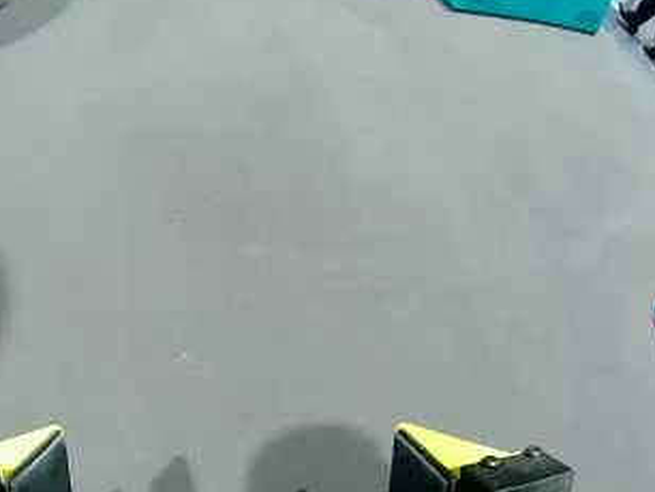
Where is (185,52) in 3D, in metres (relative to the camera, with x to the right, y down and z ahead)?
(-0.124, -0.182, 0.378)

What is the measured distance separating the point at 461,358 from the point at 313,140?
0.607ft

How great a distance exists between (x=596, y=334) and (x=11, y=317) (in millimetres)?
384

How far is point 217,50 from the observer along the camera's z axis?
384 mm

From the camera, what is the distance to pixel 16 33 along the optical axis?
38.7cm

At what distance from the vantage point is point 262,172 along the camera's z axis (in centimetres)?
30.7

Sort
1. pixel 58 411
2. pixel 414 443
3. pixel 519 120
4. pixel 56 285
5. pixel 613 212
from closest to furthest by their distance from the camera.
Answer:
pixel 414 443 < pixel 58 411 < pixel 56 285 < pixel 613 212 < pixel 519 120

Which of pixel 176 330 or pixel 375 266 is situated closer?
pixel 176 330

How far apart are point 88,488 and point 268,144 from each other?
253 millimetres

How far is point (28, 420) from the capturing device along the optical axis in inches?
7.45

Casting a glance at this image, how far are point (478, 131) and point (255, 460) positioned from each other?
0.311m

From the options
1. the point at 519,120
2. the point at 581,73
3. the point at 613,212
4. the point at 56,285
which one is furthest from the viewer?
the point at 581,73

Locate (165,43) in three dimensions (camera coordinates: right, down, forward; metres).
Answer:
(-0.146, -0.197, 0.385)

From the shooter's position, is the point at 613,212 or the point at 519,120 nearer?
the point at 613,212

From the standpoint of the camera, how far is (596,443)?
0.767 feet

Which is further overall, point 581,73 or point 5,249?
point 581,73

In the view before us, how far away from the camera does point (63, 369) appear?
209 mm

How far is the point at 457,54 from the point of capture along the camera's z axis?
1.446 feet

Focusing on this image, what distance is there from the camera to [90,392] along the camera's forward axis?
206mm

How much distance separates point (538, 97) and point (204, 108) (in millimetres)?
337

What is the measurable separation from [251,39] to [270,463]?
0.367 metres

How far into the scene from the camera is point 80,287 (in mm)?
238

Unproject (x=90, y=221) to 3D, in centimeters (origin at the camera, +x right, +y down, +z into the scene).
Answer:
(-15.1, -1.8, 26.4)
